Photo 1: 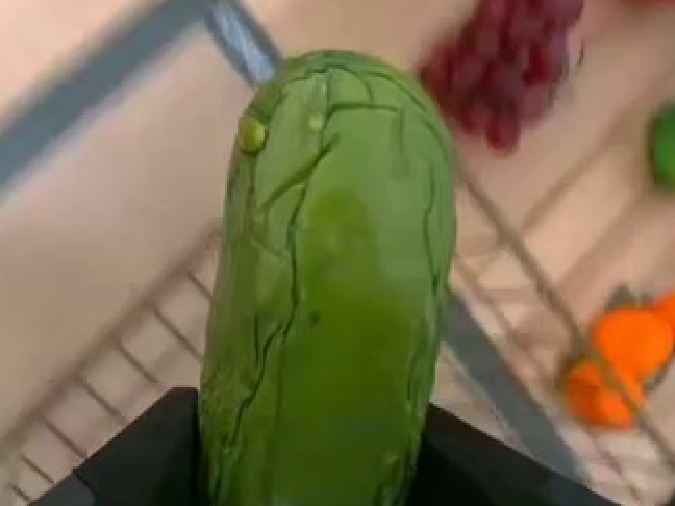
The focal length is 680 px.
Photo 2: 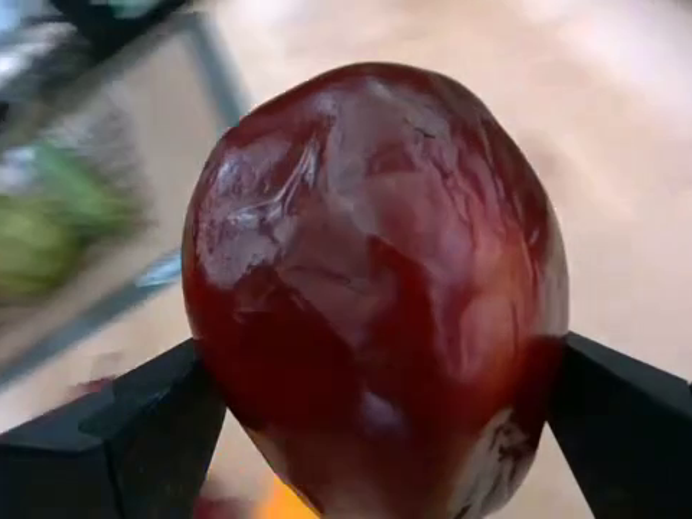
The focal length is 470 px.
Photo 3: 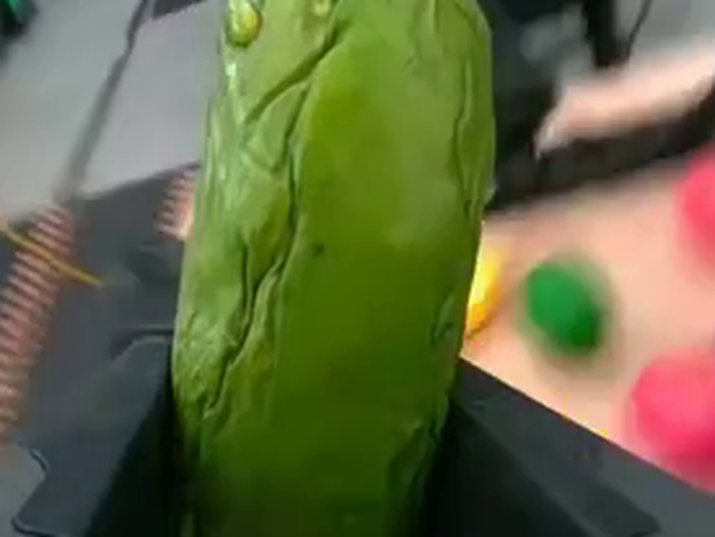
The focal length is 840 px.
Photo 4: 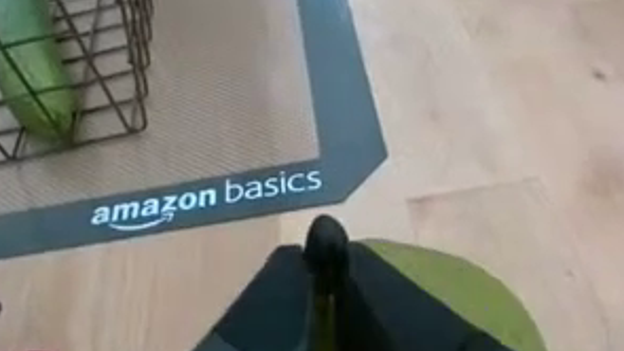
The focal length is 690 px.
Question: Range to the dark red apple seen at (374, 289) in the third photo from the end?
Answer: 6.6 cm

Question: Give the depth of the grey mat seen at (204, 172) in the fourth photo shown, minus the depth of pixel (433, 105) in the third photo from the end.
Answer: 20.2 cm

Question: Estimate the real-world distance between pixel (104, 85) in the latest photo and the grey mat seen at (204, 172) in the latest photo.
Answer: 7.1 cm

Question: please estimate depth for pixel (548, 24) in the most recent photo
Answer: 31.0 cm

